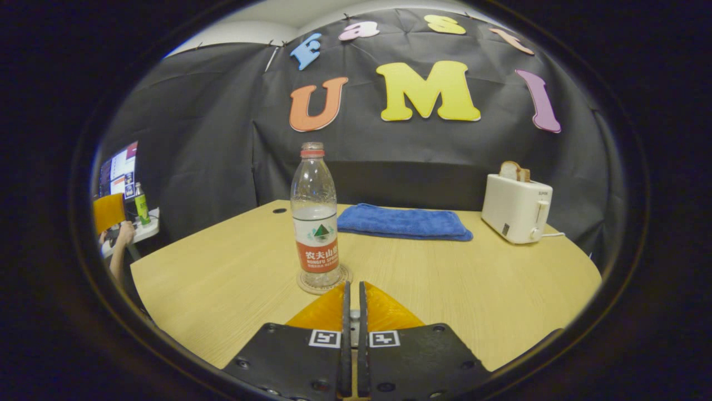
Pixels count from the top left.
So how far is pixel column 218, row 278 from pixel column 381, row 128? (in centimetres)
~71 cm.
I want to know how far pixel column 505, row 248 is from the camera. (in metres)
~0.32 m.
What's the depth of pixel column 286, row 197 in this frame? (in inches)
~35 in.
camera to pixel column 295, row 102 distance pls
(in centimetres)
~67 cm.
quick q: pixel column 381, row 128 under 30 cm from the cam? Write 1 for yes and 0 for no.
0
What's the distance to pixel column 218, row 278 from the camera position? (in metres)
~0.27 m.
